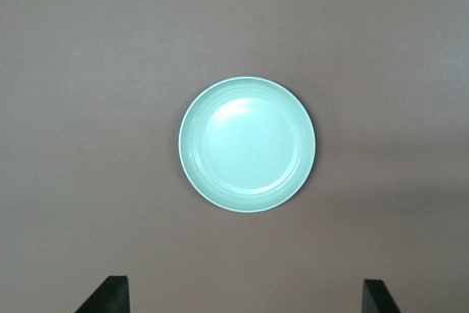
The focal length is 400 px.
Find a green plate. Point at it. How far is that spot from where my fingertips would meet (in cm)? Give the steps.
Where the fingertips would meet: pixel (247, 299), depth ~ 16.4 cm
Green plate: pixel (246, 144), depth ~ 59.9 cm
Ahead = object depth - fingertip depth = 59.9 - 16.4 = 43.5 cm
Right of the fingertips ~ -2.8 cm
Down from the fingertips ~ -7.0 cm
Straight-line distance = sqrt(ahead**2 + right**2 + down**2) = sqrt(43.5**2 + (-2.8)**2 + (-7.0)**2) = 44.1 cm
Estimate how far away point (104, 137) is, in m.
0.61
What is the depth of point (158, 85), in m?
0.60
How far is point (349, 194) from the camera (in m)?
0.61
